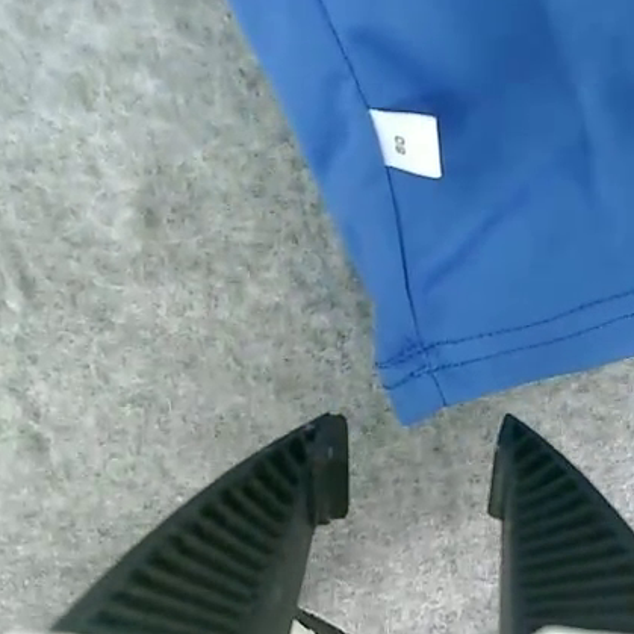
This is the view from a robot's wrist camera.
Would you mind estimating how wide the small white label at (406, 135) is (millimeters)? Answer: 13
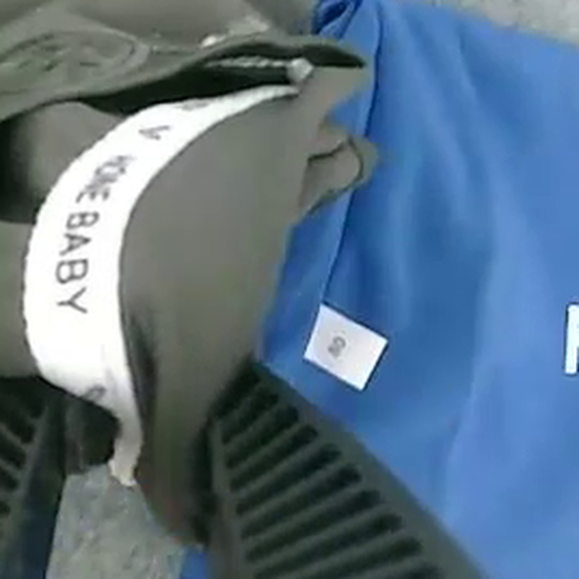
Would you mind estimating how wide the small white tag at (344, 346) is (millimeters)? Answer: 17
